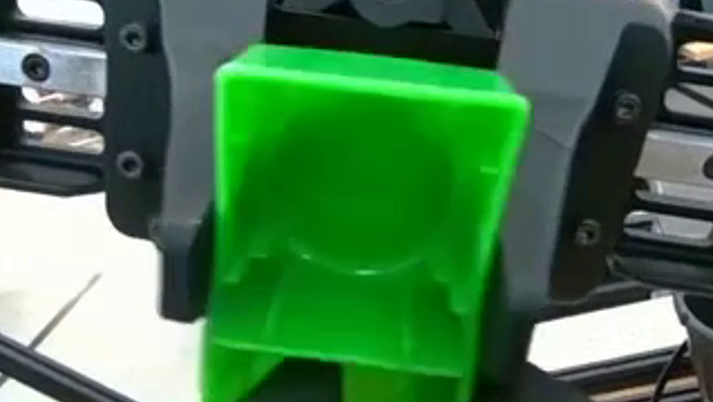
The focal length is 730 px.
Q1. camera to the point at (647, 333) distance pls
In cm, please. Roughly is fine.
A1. roughly 64cm

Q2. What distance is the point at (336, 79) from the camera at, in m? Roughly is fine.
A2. roughly 0.08m

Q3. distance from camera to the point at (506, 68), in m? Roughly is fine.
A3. roughly 0.12m

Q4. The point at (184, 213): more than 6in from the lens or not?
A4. no

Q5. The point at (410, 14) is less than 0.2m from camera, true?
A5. yes

